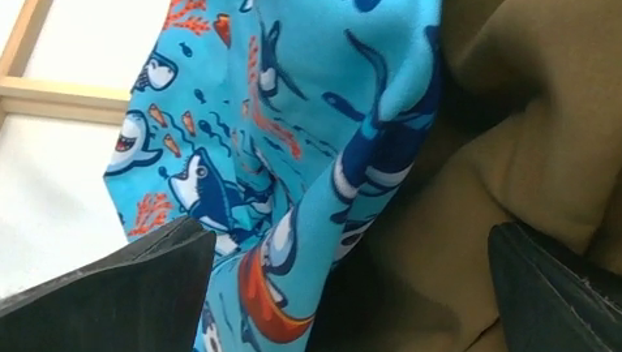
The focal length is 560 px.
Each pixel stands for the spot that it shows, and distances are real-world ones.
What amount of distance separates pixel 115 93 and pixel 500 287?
439 mm

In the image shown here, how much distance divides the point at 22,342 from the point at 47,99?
18.85 inches

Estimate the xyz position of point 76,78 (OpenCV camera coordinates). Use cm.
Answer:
(-22.3, -9.3, 55.3)

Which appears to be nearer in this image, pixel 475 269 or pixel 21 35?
pixel 475 269

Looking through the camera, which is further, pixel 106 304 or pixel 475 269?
pixel 475 269

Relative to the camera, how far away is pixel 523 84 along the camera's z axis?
108mm

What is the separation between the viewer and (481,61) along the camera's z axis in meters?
0.11

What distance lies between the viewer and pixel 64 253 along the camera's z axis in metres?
0.48

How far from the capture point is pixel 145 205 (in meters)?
0.50

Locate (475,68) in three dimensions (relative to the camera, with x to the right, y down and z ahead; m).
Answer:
(0.035, -0.023, 0.116)

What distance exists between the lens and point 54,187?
50.4 centimetres

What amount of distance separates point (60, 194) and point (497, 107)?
459mm

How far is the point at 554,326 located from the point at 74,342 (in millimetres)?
78

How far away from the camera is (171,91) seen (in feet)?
1.60

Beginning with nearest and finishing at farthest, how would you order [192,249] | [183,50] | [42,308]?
[42,308]
[192,249]
[183,50]

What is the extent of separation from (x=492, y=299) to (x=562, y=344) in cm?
3.7

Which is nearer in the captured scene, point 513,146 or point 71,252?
point 513,146

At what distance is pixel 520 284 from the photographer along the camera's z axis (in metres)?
0.12

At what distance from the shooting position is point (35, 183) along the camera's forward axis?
50.4 centimetres

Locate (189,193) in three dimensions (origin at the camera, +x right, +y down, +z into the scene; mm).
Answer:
(-103, 15, 495)

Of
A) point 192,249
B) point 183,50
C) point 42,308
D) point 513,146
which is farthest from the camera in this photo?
point 183,50

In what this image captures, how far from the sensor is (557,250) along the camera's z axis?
10.8 cm

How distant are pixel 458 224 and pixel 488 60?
40 mm
